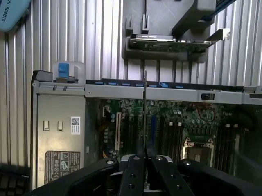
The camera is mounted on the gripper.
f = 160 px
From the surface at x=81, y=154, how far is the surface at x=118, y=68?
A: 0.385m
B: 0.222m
B
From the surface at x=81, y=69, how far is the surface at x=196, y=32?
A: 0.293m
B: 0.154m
A
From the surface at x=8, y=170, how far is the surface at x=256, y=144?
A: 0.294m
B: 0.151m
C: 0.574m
C
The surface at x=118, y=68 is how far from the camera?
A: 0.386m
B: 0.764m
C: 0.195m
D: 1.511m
A
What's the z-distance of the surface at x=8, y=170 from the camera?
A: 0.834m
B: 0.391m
B
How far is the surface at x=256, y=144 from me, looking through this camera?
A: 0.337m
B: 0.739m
A
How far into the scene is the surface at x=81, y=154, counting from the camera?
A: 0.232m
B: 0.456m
A
